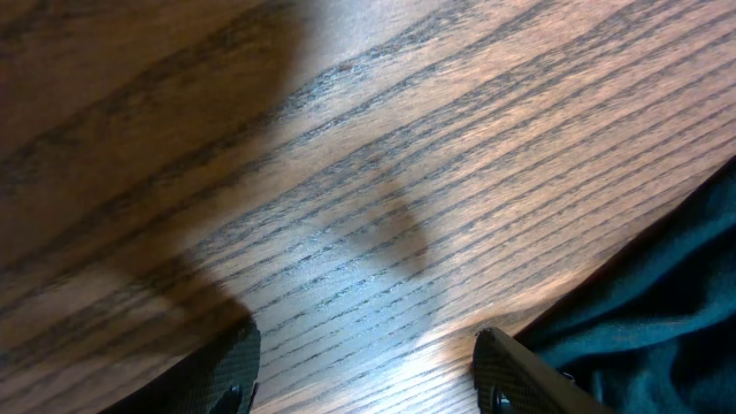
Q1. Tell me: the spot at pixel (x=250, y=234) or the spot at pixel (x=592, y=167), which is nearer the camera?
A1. the spot at pixel (x=250, y=234)

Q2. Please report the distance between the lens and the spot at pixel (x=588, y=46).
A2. 8.7 centimeters

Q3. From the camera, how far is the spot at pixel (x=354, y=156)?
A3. 8.1 centimeters

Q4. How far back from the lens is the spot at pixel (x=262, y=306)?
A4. 9.1 centimeters

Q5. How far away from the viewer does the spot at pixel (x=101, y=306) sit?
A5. 7.8 centimeters

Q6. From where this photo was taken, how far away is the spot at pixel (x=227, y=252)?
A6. 8.2 centimeters

